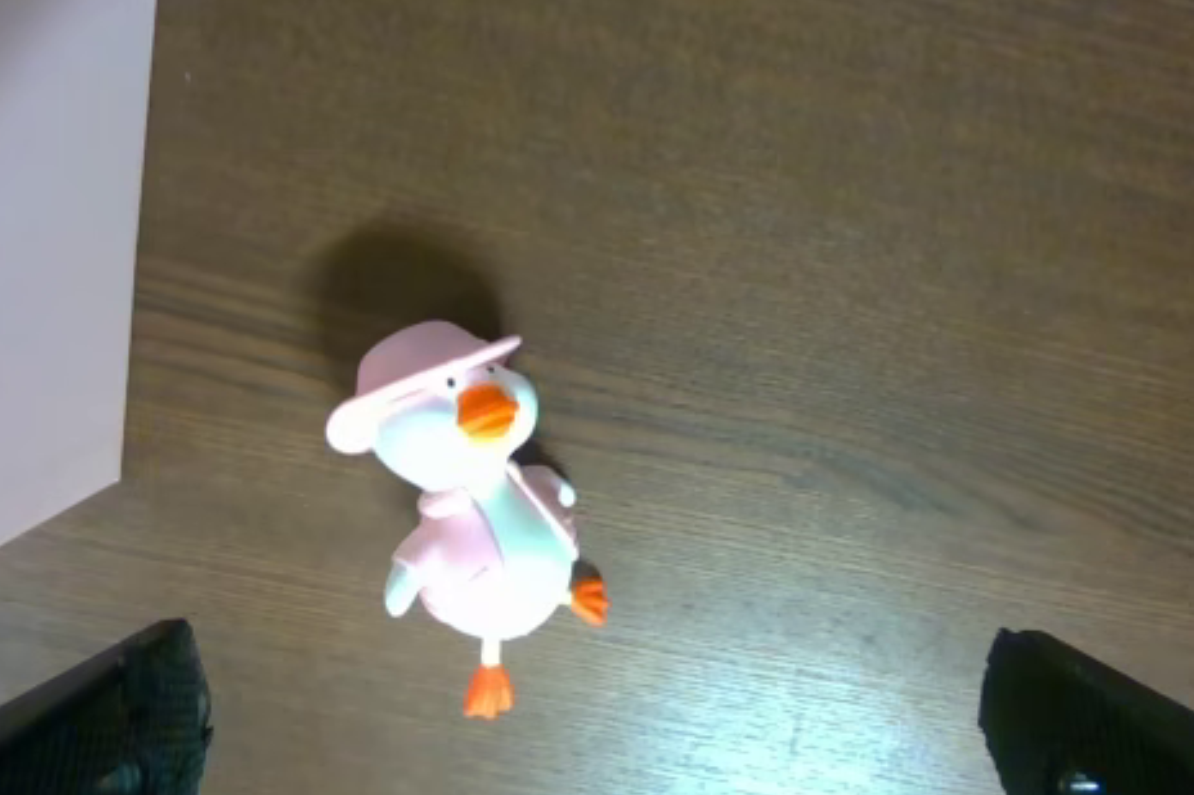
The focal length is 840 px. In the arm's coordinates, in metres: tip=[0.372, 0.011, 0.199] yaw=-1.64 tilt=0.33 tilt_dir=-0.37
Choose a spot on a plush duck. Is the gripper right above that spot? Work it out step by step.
Plush duck: pixel (438, 412)
Going straight down, the gripper lands at: (550, 396)
Offset right in the picture ≈ -0.034 m
Offset up in the picture ≈ 0.004 m
Picture right, in the arm's axes = (cos(yaw), sin(yaw)) = (cos(-1.64), sin(-1.64)) = (-0.069, -0.998)
Picture up, in the arm's axes = (-sin(yaw), cos(yaw)) = (0.998, -0.069)
Move = offset right · picture right + offset up · picture up = -0.034 · (-0.069, -0.998) + 0.004 · (0.998, -0.069) = (0.006, 0.034) m
New position = tip + move = (0.372, 0.011) + (0.006, 0.034) = (0.378, 0.045) m
Distance to move = √(0.006² + 0.034²) = 0.035 m
Lined up (within 0.02 m)? 0.035 ≥ 0.02, so no
